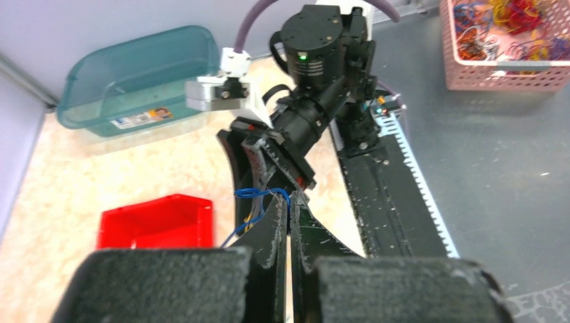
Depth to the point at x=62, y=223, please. 58.7 centimetres
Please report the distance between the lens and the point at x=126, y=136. 67.7 centimetres
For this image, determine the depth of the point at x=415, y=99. 59.4 centimetres
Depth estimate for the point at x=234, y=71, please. 23.7 centimetres
